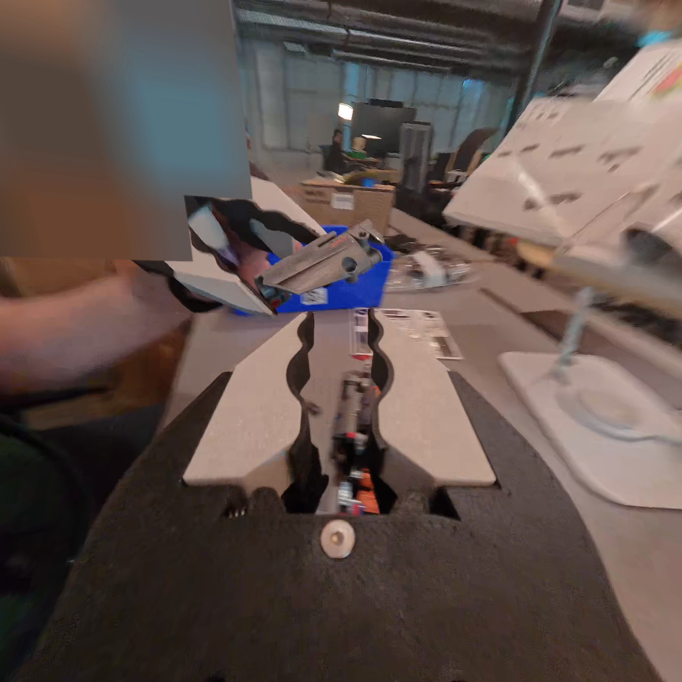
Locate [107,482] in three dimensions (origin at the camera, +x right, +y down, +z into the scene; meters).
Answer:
(-0.240, 0.146, 0.294)

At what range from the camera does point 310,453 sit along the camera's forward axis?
28.3 cm

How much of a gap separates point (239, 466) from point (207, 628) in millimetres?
28

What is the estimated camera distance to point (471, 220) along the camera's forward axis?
40.5 cm

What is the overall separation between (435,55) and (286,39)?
2547 mm

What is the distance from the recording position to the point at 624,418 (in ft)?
1.065

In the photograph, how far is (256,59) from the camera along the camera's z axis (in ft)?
15.948

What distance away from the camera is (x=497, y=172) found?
406 millimetres

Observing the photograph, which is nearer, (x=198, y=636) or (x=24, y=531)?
(x=198, y=636)

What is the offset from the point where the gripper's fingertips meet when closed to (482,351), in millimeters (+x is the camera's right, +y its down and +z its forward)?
(218, 31, 291)

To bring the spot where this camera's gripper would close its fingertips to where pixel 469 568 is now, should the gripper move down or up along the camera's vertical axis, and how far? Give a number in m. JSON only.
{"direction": "down", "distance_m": 0.051}

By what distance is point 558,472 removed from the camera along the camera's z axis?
27.9cm

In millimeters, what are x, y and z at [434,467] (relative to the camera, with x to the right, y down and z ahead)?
(21, 29, 65)

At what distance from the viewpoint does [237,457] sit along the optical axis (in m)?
0.067

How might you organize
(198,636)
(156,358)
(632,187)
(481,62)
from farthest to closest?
(481,62) > (156,358) > (632,187) > (198,636)

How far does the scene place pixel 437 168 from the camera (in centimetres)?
405.2

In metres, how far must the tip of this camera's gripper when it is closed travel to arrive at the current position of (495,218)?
0.338

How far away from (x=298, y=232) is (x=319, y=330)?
0.303 metres

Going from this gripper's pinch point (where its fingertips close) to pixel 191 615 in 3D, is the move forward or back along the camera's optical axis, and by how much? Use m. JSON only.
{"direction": "back", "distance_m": 0.111}

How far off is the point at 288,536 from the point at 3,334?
1.194 feet

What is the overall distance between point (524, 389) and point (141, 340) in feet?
1.477

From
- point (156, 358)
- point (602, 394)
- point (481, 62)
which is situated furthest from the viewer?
point (481, 62)

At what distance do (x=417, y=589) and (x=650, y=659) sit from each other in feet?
0.890

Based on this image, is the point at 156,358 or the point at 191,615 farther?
the point at 156,358

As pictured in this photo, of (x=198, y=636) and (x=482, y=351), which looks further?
(x=482, y=351)

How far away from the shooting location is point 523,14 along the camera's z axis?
3.734 meters

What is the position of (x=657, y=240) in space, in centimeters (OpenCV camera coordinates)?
(26.6, -8.5, 24.1)
